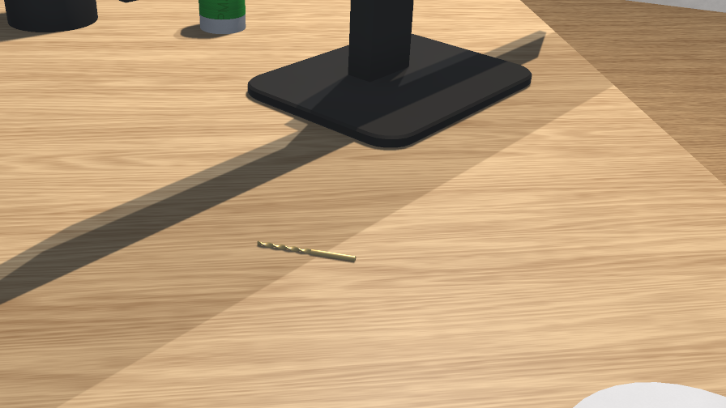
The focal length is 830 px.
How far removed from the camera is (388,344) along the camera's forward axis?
1.368ft

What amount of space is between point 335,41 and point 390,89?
0.521 feet

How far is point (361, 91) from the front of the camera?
68.8 centimetres

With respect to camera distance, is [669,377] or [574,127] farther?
[574,127]

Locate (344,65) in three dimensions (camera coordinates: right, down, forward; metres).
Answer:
(-0.016, -0.125, 0.743)

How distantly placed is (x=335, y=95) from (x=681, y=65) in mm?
2361

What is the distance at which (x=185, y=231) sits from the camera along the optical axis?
0.503m

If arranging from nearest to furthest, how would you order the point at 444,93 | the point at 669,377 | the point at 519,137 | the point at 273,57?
the point at 669,377, the point at 519,137, the point at 444,93, the point at 273,57

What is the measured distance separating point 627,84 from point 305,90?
2.093 metres

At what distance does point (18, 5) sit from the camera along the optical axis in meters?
0.807

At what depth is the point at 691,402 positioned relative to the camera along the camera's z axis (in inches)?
13.92

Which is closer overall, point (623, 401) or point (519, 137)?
point (623, 401)

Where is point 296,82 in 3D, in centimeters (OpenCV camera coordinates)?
(-5.6, -10.2, 69.9)

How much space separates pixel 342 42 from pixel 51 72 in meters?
0.277

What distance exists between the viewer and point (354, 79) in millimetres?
712

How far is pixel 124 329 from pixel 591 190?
1.072ft

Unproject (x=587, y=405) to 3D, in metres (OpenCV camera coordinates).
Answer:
(0.094, 0.085, 0.349)

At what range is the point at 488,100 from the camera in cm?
69.3

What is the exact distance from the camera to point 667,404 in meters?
0.352

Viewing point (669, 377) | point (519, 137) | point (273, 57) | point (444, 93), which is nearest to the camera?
point (669, 377)

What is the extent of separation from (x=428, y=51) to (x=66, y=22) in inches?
14.11

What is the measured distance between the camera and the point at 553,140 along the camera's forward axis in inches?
25.33

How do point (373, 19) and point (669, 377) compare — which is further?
point (373, 19)
